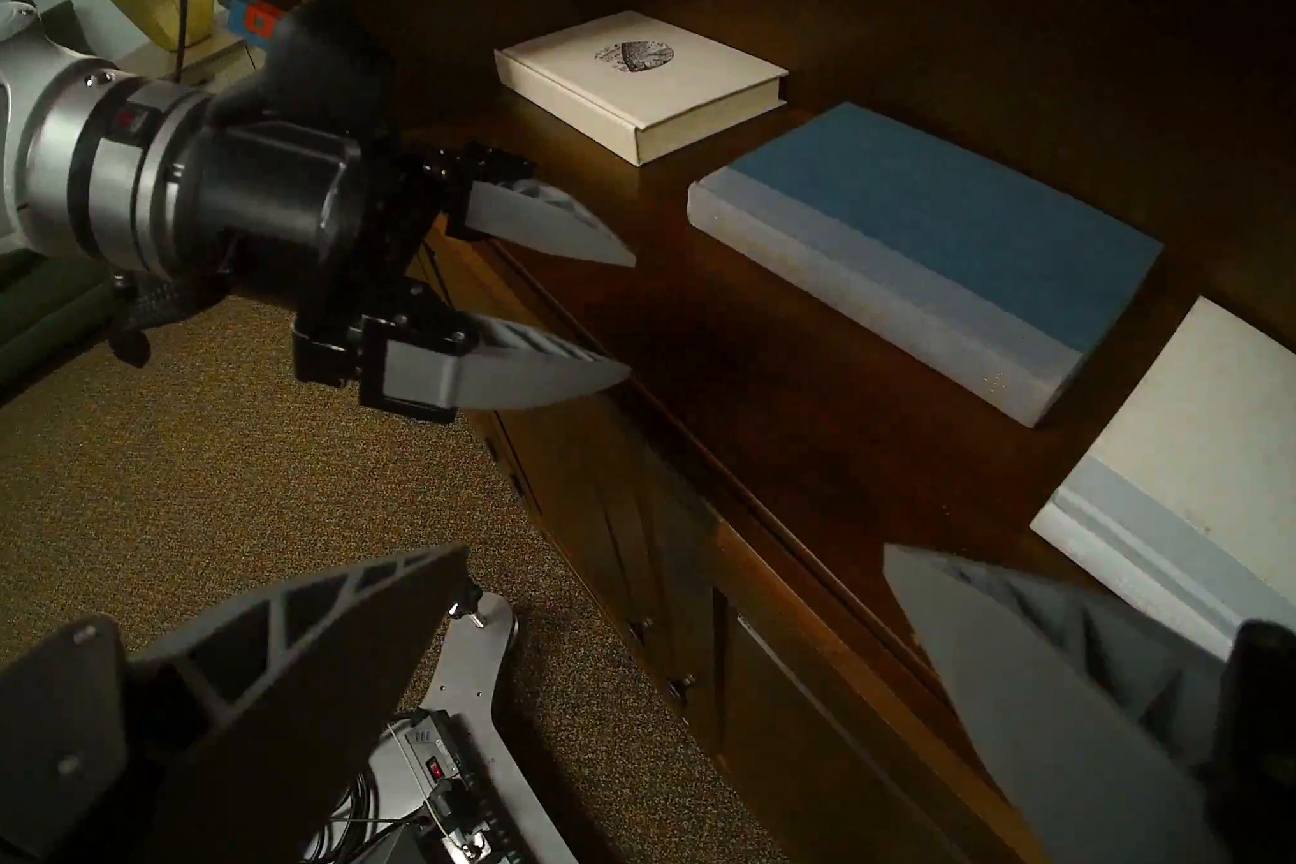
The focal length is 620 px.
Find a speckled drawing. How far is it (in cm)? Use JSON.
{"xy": [632, 57], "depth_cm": 53.4}
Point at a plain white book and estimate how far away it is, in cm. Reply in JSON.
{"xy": [1244, 491], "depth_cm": 23.3}
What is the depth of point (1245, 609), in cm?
20.0
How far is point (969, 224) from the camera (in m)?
0.343
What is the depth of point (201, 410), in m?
1.375
